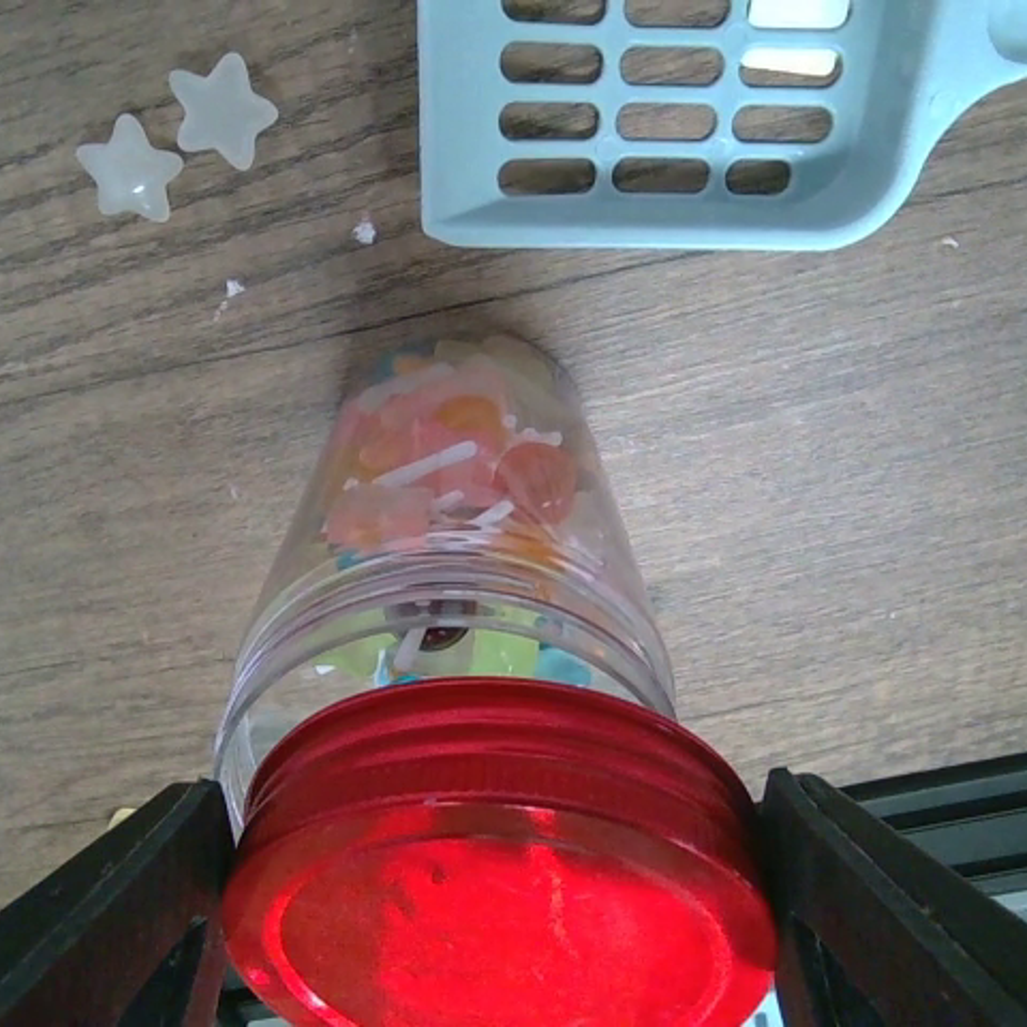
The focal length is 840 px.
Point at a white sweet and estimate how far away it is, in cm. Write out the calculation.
Pixel: (223, 112)
Edge pixels: (185, 119), (272, 106)
Apparent size = √((272 − 185)² + (119 − 106)²) = 88 px
Actual size ≈ 1.8 cm
Depth = focal length × actual size / apparent size = 840 × 1.8 / 88 = 17.2 cm
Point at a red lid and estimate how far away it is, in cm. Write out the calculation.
Pixel: (471, 850)
Edge pixels: (238, 852), (752, 852)
Apparent size = 752 − 238 = 514 px
Actual size ≈ 5.1 cm
Depth = focal length × actual size / apparent size = 840 × 5.1 / 514 = 8.3 cm
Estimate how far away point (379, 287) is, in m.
0.194
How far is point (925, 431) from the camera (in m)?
0.212
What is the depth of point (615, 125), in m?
0.177
